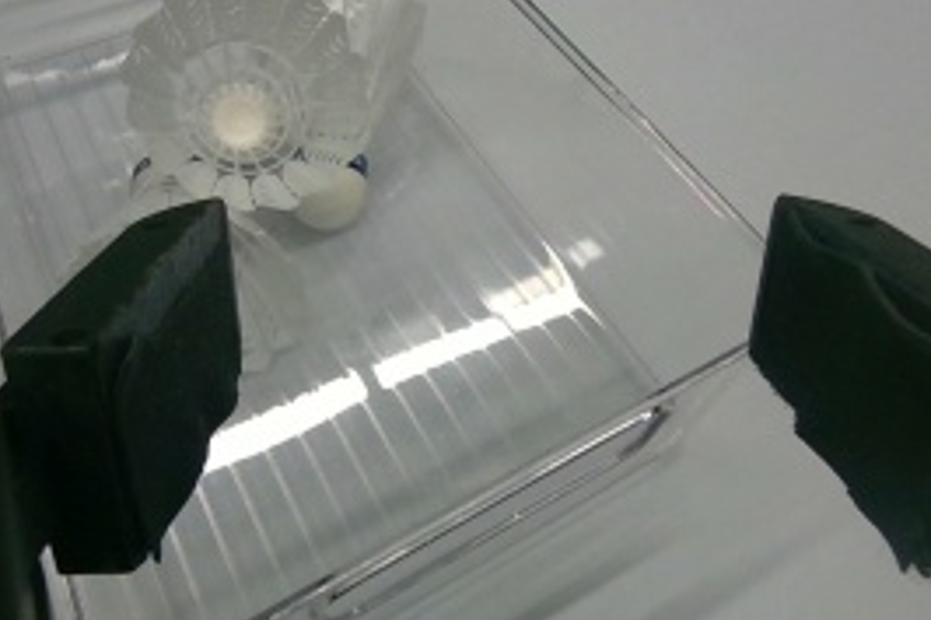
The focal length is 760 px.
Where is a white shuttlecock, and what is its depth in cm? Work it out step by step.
Position in the image: (267, 61)
Opposite edges: (127, 85), (397, 85)
Size in the image = 397 - 127 = 270 px
True size ≈ 8.7 cm
Depth = focal length · true size / size in the image = 760 · 8.7 / 270 = 24.5 cm
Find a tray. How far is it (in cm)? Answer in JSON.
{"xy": [530, 292], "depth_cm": 25.3}
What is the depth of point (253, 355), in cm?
22.9
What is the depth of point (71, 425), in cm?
7.1
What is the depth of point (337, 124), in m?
0.243
